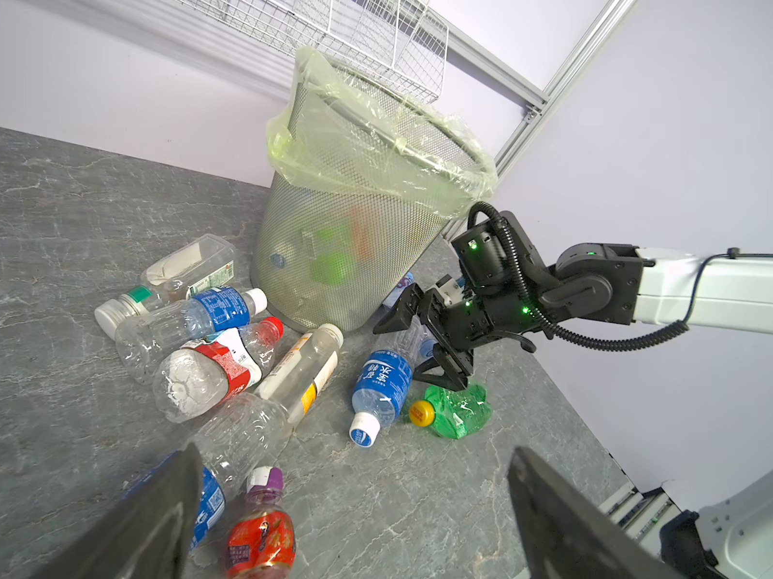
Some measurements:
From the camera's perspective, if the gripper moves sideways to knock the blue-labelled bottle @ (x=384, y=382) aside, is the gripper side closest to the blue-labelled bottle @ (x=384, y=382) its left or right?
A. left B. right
B. right

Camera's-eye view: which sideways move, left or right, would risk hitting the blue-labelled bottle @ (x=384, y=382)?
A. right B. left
A. right

